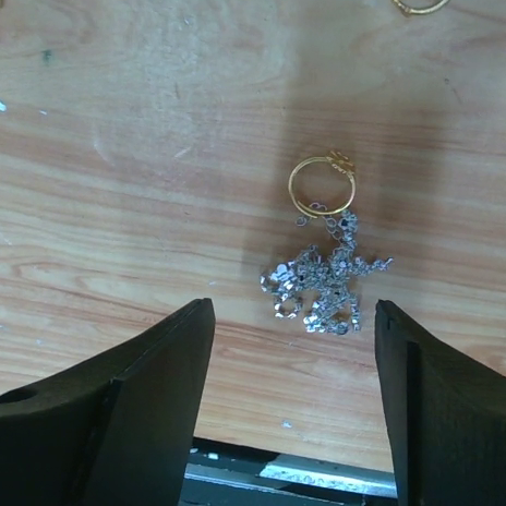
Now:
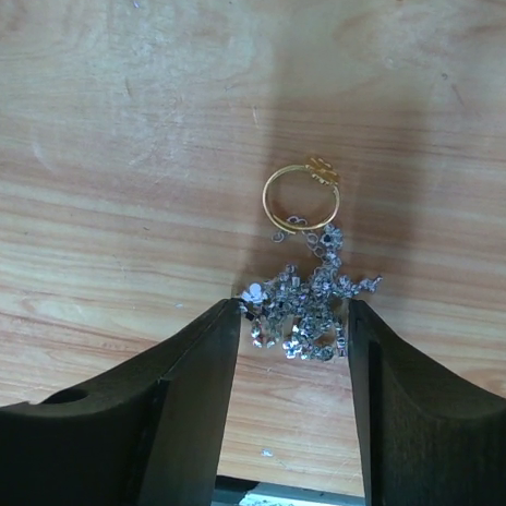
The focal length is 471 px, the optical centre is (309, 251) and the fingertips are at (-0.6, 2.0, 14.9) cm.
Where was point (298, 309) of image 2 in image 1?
[318, 286]
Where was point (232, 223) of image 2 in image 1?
[261, 208]
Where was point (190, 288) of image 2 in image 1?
[222, 267]
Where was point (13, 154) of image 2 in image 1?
[77, 147]
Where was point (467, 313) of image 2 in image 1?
[468, 292]
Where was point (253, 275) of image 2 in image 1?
[279, 255]
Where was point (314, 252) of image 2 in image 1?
[333, 235]
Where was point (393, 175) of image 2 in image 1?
[402, 166]
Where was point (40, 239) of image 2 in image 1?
[94, 222]
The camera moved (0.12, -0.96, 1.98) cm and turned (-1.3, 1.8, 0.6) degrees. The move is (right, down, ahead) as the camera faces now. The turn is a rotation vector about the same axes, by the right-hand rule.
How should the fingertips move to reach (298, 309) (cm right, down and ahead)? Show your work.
Match in image 1: (318, 286)
Lens distortion: small
Corrected for the turn = (318, 286) rotated by (1.3, -1.8, -0.6) degrees = (304, 275)
Shift in y = 275 - 309 = -34 px
Pixels from centre = 275 - 251 = 24 px
Depth = (focal length * move down - pixels from centre * move ahead) / shift = (471 * (-0.96) - 24 * 1.98) / (-34) = (-452.16 - 47.52) / (-34) = -499.68 / (-34) = 14.7 cm
Right of the camera = (x - centre x) * depth / focal length = (298 - 309) * 14.7 / 471 = -0.3 cm
Down from the camera = (y - centre y) * depth / focal length = (309 - 251) * 14.7 / 471 = 1.8 cm
Offset = (right, down, depth) - fingertips = (-0.3, 1.8, 14.7) - (-0.6, 2.0, 14.9) = (0.3, -0.2, -0.2) cm
Between the fingers? yes
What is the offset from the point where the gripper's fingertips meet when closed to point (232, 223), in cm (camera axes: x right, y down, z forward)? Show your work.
Match in image 1: (261, 208)
Lens distortion: small
Corrected for the turn = (261, 208) rotated by (1.3, -1.8, -0.6) degrees = (245, 198)
Shift in y = 198 - 223 = -25 px
Pixels from centre = 198 - 251 = -53 px
Depth = (focal length * move down - pixels from centre * move ahead) / shift = (471 * (-0.96) - (-53) * 1.98) / (-25) = (-452.16 - (-104.94)) / (-25) = -347.22 / (-25) = 13.9 cm
Right of the camera = (x - centre x) * depth / focal length = (232 - 309) * 13.9 / 471 = -2.3 cm
Down from the camera = (y - centre y) * depth / focal length = (223 - 251) * 13.9 / 471 = -0.8 cm
Offset = (right, down, depth) - fingertips = (-2.3, -0.8, 13.9) - (-0.6, 2.0, 14.9) = (-1.7, -2.8, -1.0) cm
Between the fingers? no
